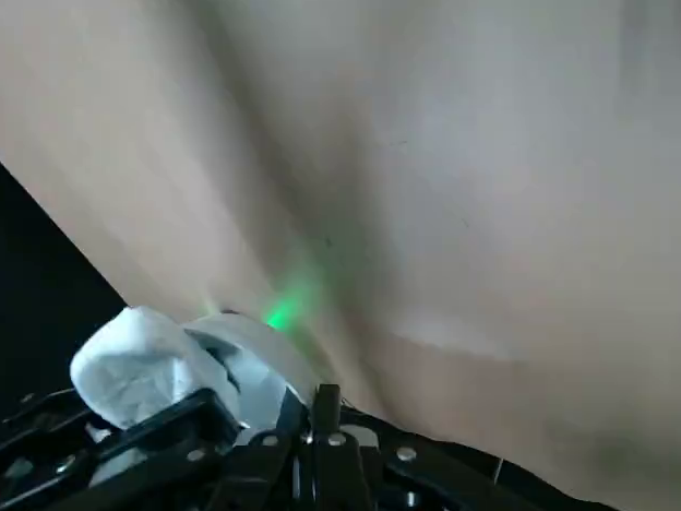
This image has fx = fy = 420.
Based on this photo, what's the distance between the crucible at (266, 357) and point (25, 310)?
Approx. 139.0 cm.

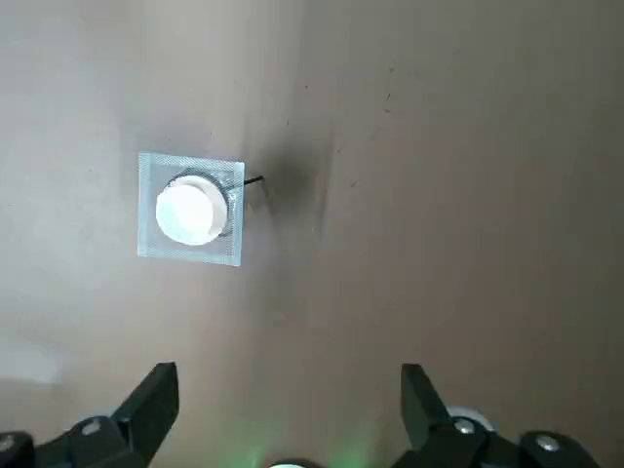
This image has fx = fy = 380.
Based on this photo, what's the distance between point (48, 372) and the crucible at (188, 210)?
Approx. 46.9 cm.

